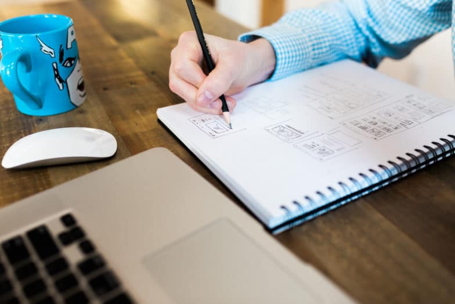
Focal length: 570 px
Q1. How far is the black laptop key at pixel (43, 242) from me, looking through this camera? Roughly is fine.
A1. Approx. 448 millimeters.

